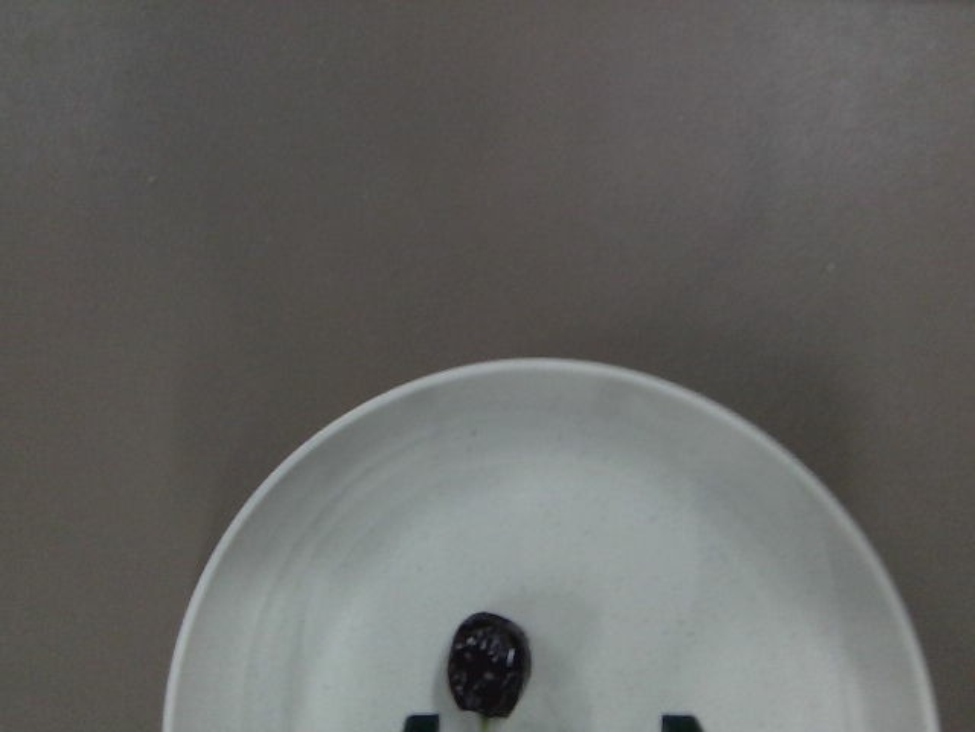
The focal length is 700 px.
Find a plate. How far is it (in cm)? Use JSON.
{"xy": [678, 568], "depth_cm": 20.3}
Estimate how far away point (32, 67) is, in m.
0.26
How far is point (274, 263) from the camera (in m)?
0.24
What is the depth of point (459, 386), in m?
0.19
